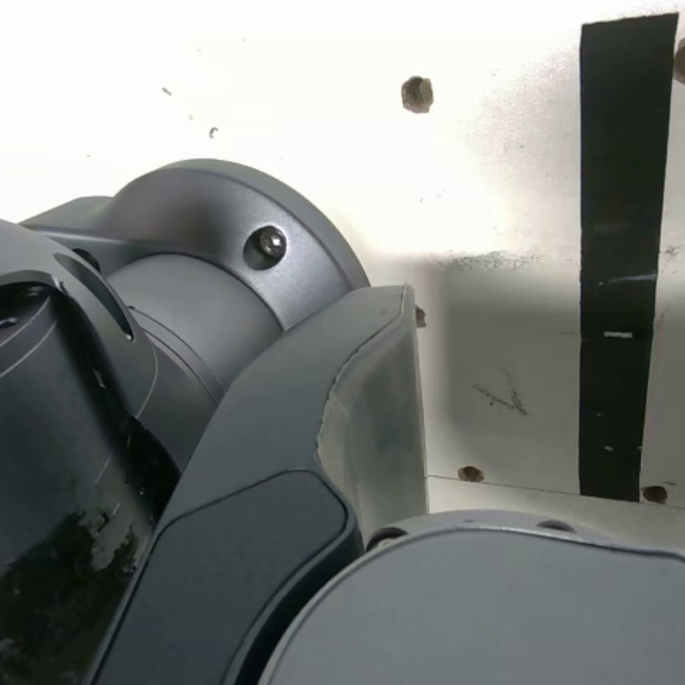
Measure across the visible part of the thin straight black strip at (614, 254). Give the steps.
Physical size ≈ 2.0 cm
Edge pixels: (581, 252), (658, 257)
Apparent size = √((658 − 581)² + (257 − 252)²) = 77 px
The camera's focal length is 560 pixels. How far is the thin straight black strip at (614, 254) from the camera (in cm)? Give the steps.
Depth = focal length × physical size ÷ apparent size = 560 × 2.0 ÷ 77 = 14.5 cm
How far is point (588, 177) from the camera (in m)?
0.141
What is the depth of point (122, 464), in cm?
11.6
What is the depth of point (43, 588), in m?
0.102
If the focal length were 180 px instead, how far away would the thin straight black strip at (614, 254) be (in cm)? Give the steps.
Depth = focal length × physical size ÷ apparent size = 180 × 2.0 ÷ 77 = 4.7 cm
